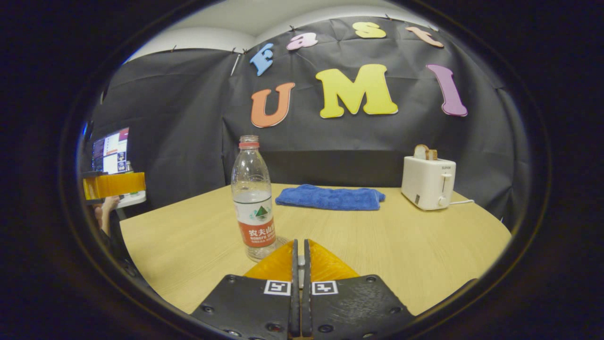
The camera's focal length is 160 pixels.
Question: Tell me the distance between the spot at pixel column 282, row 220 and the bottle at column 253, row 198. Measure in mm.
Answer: around 222 mm

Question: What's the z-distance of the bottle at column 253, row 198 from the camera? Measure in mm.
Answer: around 194 mm

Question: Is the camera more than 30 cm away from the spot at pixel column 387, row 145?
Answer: yes

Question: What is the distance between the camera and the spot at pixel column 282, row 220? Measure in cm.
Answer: around 39.0 cm

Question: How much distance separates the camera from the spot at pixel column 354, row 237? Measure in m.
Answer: around 0.291 m

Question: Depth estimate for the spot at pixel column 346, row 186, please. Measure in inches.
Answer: around 26.9 in

